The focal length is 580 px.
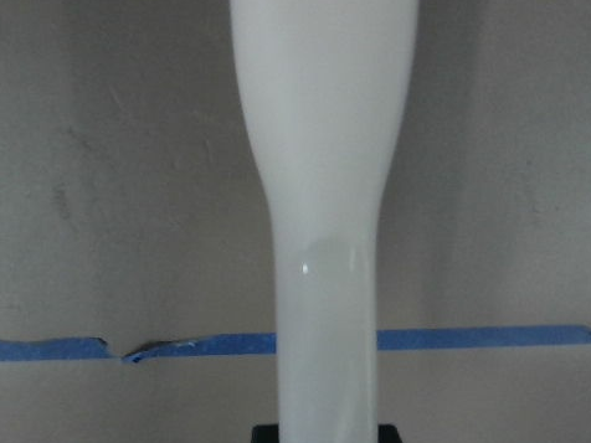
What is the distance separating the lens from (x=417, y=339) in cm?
22.5

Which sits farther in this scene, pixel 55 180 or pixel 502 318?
pixel 502 318

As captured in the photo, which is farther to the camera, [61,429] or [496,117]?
[61,429]

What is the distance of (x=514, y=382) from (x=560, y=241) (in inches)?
2.60

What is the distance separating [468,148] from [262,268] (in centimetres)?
8.1

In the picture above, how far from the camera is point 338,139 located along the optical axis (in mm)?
126

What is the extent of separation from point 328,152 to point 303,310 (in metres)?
0.036

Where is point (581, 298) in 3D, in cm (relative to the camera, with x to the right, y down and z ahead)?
(11.1, 3.0, 22.5)

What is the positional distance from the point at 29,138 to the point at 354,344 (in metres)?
0.120

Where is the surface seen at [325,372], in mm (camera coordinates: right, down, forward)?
(7, 34, 130)

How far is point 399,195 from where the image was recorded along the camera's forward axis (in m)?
0.199

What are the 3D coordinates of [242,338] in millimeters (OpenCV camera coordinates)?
(-20, 44, 216)

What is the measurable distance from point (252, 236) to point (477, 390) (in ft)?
0.390

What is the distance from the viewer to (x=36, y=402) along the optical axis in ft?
0.717

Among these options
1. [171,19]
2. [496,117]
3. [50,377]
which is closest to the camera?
[171,19]

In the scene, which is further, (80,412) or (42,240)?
(80,412)

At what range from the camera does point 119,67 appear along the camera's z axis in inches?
6.79

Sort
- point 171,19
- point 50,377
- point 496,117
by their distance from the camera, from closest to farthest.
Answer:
point 171,19, point 496,117, point 50,377

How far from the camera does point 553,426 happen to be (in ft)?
0.830

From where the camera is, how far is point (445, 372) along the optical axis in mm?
234

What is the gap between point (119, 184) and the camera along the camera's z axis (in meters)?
0.187

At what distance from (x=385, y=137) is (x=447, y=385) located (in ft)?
0.469

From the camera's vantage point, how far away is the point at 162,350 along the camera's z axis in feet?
0.705
